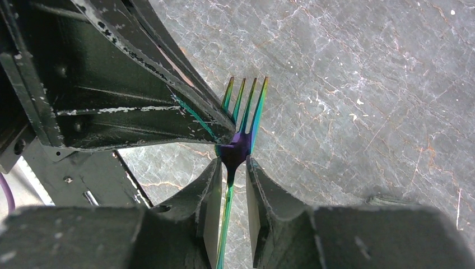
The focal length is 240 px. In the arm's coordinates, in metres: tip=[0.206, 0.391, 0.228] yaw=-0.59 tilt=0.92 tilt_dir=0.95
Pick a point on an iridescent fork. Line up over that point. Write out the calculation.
Iridescent fork: pixel (233, 152)
Spot straight below the gripper: (233, 162)
Offset right in the picture ≈ -0.001 m
Offset up in the picture ≈ 0.007 m
Picture right, in the arm's axes = (cos(yaw), sin(yaw)) = (cos(-0.59), sin(-0.59)) = (0.831, -0.556)
Picture up, in the arm's axes = (-sin(yaw), cos(yaw)) = (0.556, 0.831)
Move = offset right × picture right + offset up × picture up = -0.001 × (0.831, -0.556) + 0.007 × (0.556, 0.831) = (0.003, 0.006) m
Target = tip + move = (0.206, 0.391) + (0.003, 0.006) = (0.209, 0.397) m
Distance to move = √(0.003² + 0.006²) = 0.007 m
Lined up already (within 0.02 m)? 0.007 < 0.02, so yes
